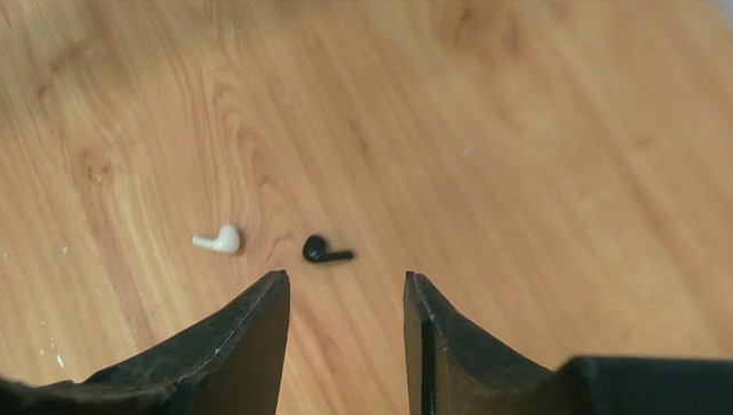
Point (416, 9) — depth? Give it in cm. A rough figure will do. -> Point (416, 9) sits about 35cm away.
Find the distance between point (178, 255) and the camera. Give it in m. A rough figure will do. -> About 0.31m.
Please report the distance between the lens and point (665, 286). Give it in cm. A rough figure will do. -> Around 30cm.
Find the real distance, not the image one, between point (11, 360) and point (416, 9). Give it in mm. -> Around 352mm, point to point.
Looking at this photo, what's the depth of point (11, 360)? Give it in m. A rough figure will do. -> Point (11, 360) sits about 0.30m away.
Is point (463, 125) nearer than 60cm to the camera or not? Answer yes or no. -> Yes.
